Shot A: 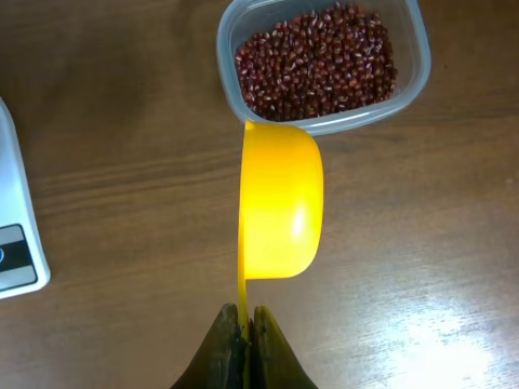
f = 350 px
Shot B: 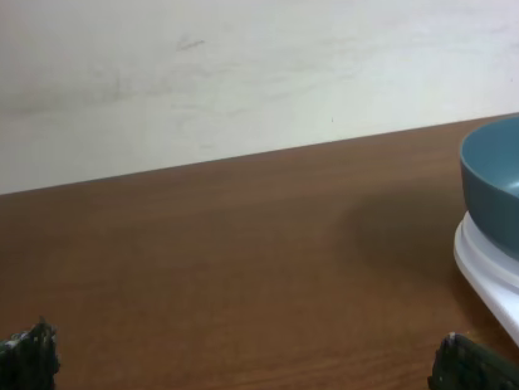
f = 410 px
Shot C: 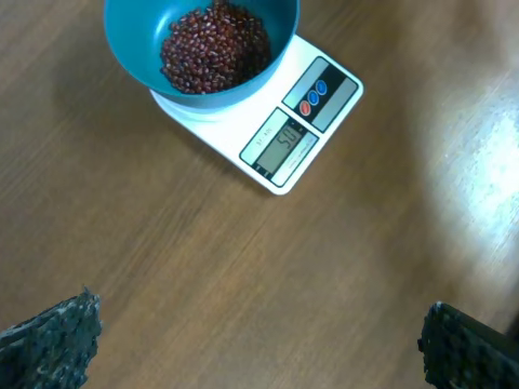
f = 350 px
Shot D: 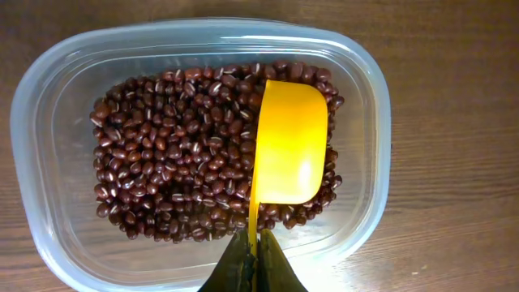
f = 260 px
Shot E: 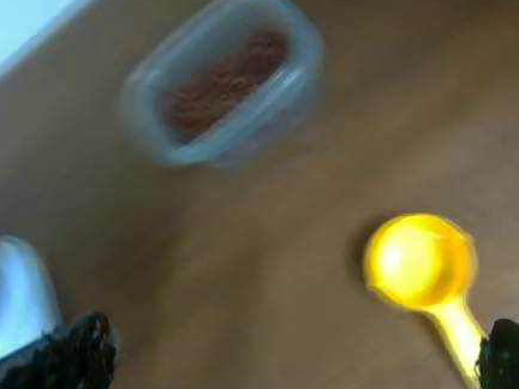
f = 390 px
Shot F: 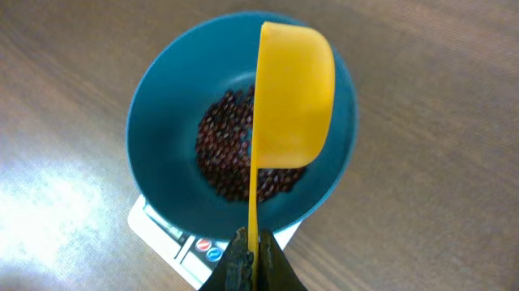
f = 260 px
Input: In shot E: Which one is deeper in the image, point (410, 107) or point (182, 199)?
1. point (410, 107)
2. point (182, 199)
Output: 2
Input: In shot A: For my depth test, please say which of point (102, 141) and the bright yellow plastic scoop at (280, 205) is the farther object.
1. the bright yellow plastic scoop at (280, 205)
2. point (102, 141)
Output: 2
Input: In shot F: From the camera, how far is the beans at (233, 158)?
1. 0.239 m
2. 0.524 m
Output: 1
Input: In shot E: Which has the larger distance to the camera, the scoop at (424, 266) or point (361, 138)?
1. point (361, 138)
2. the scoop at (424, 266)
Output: 1
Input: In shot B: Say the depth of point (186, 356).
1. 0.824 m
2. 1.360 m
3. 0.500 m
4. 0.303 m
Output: 4
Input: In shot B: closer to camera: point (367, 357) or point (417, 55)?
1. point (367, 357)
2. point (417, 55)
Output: 1
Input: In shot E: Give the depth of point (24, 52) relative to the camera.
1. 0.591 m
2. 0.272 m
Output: 1
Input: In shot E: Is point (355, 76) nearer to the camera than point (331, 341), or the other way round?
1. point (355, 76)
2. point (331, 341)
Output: 2
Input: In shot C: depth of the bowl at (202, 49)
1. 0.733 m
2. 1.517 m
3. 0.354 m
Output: 3
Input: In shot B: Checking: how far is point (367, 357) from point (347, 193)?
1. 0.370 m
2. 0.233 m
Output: 2
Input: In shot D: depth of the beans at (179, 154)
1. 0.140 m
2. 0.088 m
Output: 1
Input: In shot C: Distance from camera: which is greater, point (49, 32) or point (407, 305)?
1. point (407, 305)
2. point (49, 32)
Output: 2
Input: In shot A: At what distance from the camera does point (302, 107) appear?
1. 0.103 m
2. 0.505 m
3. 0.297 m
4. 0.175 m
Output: 3
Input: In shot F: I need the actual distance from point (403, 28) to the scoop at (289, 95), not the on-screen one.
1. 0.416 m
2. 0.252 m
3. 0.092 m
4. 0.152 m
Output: 2
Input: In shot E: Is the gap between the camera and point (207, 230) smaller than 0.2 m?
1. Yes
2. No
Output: 2
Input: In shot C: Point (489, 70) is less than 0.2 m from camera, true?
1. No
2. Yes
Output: 1
